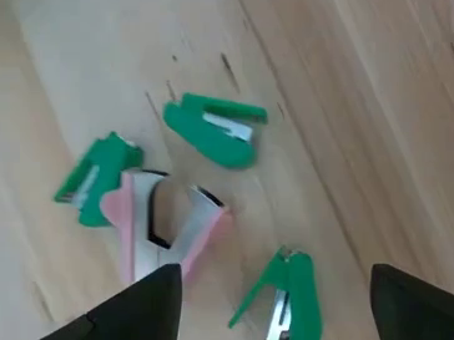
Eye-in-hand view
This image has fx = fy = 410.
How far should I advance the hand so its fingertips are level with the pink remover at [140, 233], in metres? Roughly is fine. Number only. 0.05
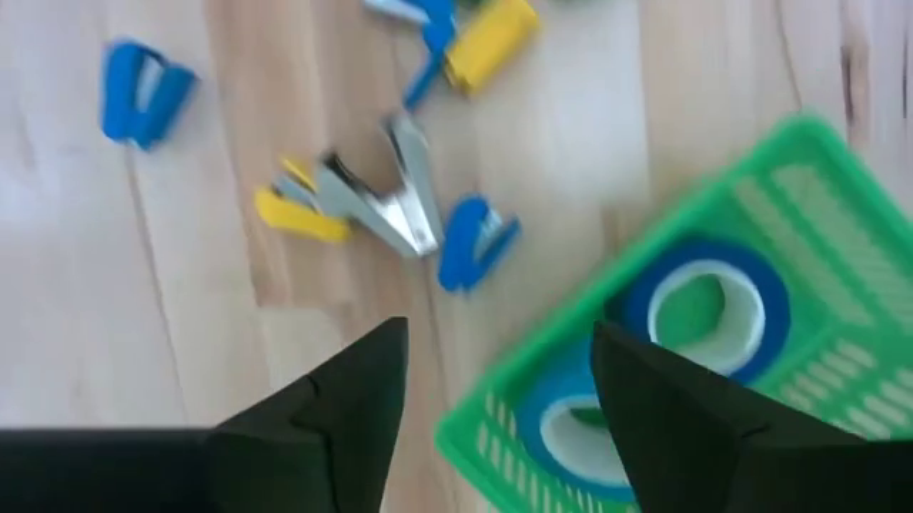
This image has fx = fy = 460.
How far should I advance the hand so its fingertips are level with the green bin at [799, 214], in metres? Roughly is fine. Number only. 0.06
